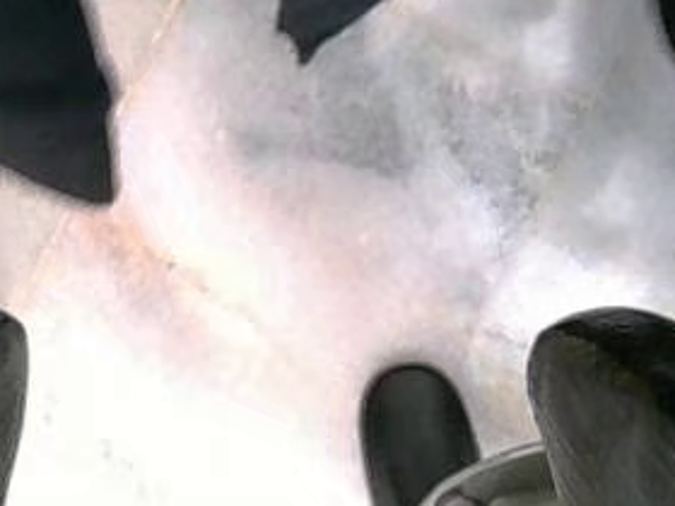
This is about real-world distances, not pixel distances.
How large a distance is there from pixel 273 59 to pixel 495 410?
260 millimetres

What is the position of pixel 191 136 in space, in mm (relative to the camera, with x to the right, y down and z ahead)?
(-94, -74, 619)

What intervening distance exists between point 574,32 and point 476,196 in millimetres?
117

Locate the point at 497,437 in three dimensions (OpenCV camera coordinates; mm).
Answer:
(98, 116, 624)

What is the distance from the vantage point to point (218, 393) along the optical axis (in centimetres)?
62.0

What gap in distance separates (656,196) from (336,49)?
0.216 m

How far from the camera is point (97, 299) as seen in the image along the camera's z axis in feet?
2.025

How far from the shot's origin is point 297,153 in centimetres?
62.1

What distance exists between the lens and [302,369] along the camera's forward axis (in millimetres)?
621

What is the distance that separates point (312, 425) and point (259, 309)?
0.081m

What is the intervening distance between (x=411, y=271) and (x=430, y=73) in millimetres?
123

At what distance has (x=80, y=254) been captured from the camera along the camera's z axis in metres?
0.617

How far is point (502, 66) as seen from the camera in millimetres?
625

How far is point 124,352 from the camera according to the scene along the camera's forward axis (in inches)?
24.34

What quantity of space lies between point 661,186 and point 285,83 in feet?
0.784

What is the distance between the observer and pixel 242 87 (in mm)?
620

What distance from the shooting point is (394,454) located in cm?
58.7

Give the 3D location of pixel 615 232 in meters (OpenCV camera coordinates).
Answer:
(0.168, -0.012, 0.626)
